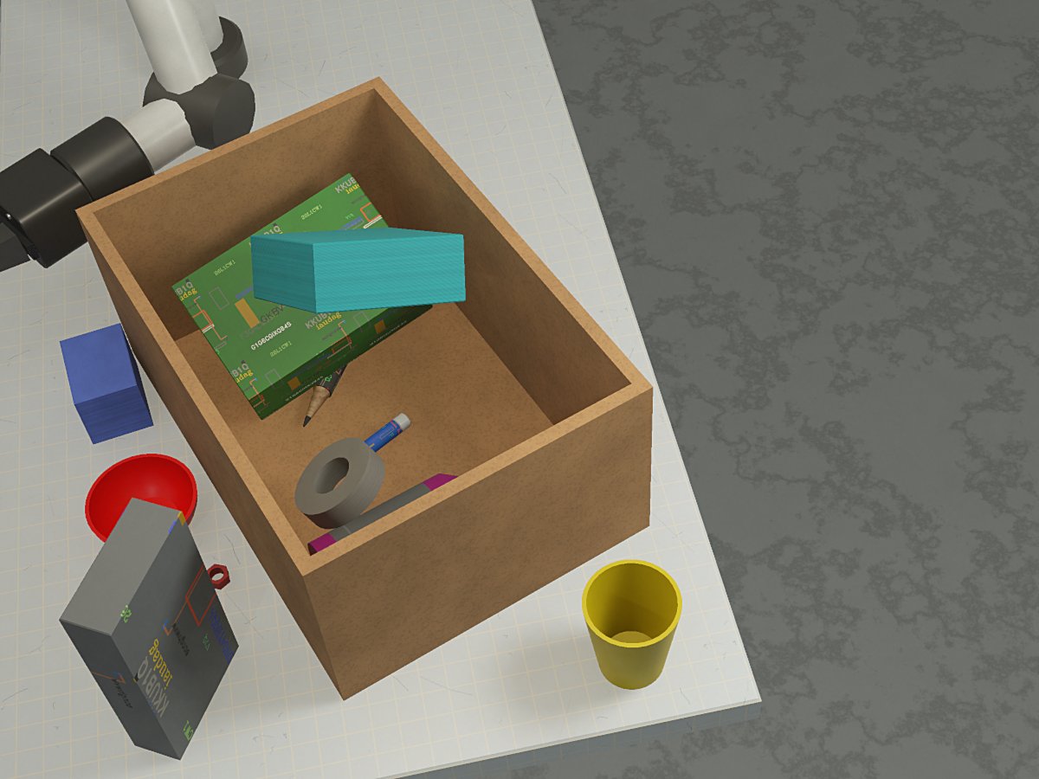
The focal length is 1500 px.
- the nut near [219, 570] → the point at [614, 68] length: 163.5 cm
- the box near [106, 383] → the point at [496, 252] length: 32.5 cm
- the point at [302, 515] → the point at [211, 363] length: 17.7 cm
